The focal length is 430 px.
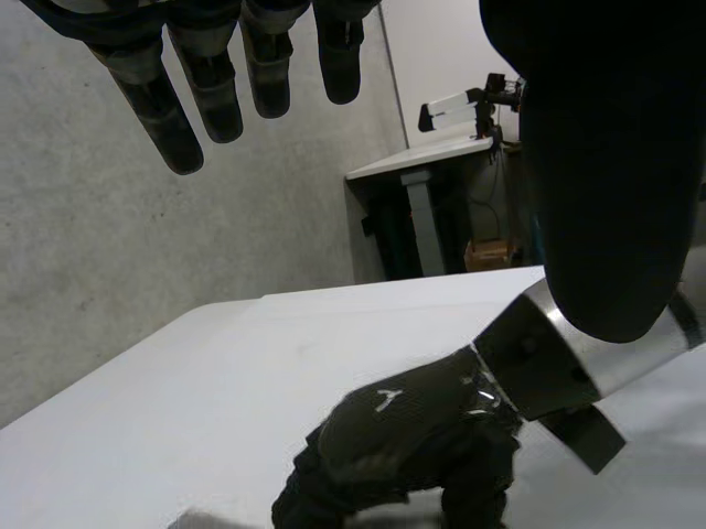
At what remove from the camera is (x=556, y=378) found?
20.1 cm

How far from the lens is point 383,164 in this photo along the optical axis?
1827 mm

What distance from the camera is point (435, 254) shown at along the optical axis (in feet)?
5.74

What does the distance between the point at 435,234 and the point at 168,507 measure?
1.49 m

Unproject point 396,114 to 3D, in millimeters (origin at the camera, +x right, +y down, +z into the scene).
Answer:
(255, -928, 2598)

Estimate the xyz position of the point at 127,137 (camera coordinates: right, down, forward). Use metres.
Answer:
(-0.441, -0.255, 0.836)

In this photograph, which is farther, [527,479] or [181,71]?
[181,71]

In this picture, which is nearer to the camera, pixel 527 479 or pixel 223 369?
pixel 527 479

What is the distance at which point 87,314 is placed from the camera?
28.53 inches

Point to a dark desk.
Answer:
[442, 165]

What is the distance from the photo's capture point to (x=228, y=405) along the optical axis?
495 millimetres

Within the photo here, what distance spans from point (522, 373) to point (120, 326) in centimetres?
76.3

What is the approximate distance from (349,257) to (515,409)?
1.54 meters

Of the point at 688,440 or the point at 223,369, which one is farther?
the point at 223,369

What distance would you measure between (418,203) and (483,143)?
1.132ft

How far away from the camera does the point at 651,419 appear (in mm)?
324

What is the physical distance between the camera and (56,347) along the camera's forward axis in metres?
0.67

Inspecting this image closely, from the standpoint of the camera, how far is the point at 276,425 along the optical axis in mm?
433
